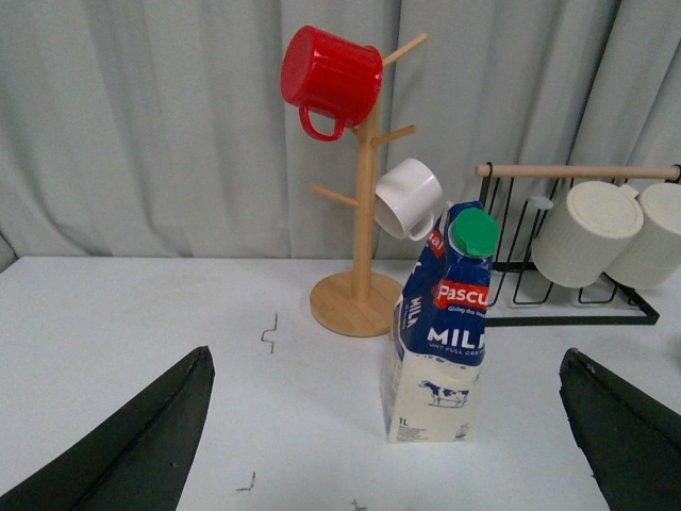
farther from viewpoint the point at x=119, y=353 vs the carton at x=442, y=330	The point at x=119, y=353
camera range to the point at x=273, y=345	0.48 m
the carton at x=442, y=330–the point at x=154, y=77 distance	0.42 m
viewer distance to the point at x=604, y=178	0.49 m
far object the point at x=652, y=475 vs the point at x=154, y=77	The point at x=154, y=77
